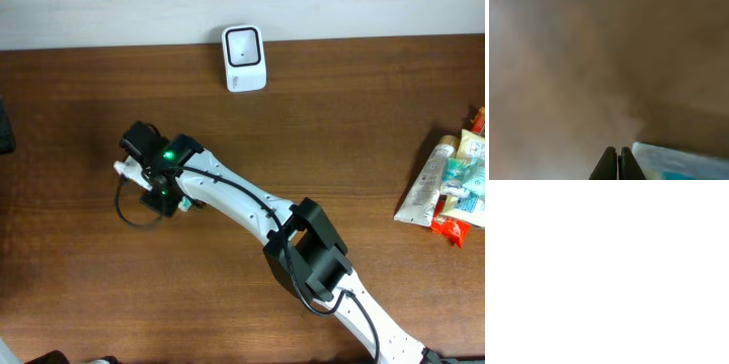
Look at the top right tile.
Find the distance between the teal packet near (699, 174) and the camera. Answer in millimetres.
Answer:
About 114 millimetres from the camera.
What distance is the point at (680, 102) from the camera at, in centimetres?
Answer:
The point at (680, 102) sits about 11.1 centimetres away.
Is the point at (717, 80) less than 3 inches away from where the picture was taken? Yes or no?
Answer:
no
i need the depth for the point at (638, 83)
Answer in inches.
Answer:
The depth is 4.4 inches.
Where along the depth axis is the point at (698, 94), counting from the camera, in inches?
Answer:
Somewhere near 4.3 inches.
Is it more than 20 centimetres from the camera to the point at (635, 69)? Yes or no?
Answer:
no
